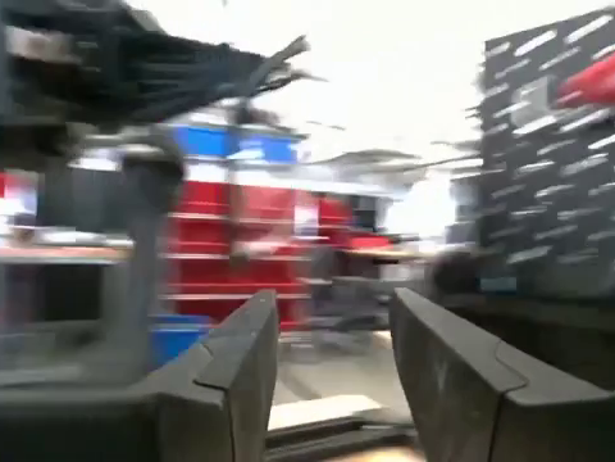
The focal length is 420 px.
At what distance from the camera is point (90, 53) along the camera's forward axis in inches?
7.36

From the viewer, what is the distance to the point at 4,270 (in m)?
1.948

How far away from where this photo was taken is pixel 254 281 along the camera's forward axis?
3518 millimetres

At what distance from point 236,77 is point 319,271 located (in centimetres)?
366.8

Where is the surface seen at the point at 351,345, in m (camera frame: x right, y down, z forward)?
(0.418, 1.097, 3.948)

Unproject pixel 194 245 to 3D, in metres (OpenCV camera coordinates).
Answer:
(-0.913, 0.119, 3.274)

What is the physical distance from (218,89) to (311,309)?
11.999 ft

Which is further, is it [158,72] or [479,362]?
[158,72]

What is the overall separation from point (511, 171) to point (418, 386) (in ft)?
0.707

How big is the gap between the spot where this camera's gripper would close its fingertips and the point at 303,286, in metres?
3.673

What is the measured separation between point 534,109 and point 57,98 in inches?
10.35

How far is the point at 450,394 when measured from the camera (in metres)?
0.074

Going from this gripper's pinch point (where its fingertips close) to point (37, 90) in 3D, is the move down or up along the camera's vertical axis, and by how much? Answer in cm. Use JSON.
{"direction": "up", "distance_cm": 8.2}

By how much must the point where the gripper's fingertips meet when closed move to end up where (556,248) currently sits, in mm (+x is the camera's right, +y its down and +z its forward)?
(138, -9, 134)

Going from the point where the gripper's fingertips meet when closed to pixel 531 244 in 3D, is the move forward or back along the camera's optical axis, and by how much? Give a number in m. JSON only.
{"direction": "forward", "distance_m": 0.143}

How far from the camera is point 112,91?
0.646 ft

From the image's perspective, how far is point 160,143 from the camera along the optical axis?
491mm

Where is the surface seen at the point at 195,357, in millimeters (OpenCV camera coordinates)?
(-18, 21, 66)

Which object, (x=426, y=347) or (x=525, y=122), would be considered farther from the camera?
(x=525, y=122)

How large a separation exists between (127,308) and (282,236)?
10.581ft

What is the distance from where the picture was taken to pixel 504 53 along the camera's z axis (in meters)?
0.268

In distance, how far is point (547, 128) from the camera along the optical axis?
24.8cm

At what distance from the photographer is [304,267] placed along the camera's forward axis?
3.769 meters

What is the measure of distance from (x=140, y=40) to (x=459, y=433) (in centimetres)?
20.9

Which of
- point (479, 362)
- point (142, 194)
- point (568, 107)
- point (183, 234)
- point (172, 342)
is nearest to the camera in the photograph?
point (479, 362)

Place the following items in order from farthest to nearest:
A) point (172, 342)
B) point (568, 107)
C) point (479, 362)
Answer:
point (172, 342) > point (568, 107) > point (479, 362)

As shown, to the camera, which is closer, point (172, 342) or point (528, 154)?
point (528, 154)
